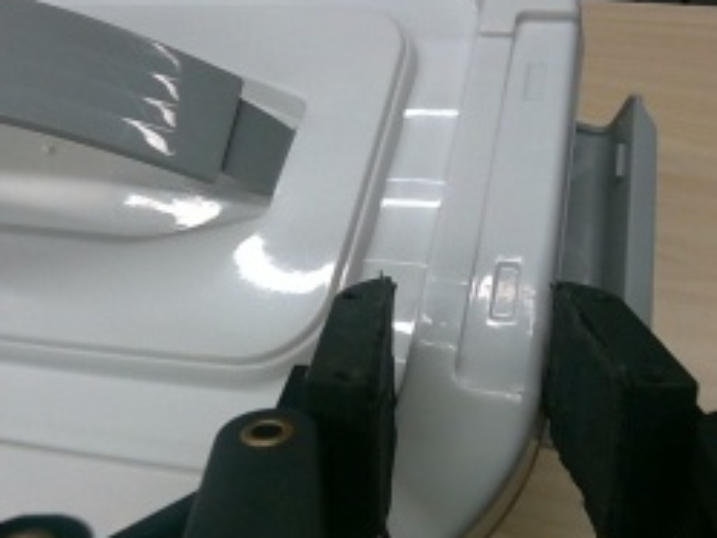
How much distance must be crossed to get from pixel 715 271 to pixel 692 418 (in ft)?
0.685

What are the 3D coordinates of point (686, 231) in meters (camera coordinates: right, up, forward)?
(0.141, 0.016, 0.257)

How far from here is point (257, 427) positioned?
0.070 metres

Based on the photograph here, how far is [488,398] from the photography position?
97 mm

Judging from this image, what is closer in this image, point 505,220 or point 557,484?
point 505,220

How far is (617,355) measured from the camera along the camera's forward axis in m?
0.074

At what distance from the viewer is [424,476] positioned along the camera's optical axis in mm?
94

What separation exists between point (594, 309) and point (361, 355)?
0.036m

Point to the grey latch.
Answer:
(609, 205)

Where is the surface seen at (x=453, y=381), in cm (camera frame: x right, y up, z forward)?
(1.6, -1.8, 10.0)

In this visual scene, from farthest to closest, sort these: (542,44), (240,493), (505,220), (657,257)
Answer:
(657,257) → (542,44) → (505,220) → (240,493)

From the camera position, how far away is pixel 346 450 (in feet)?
0.241

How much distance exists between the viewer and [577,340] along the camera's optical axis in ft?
0.275

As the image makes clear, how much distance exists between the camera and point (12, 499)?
0.110m

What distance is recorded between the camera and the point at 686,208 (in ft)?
0.863

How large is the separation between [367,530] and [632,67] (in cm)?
30.8

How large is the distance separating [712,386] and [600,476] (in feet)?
0.577

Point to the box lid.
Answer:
(240, 205)

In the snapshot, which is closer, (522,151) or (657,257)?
(522,151)
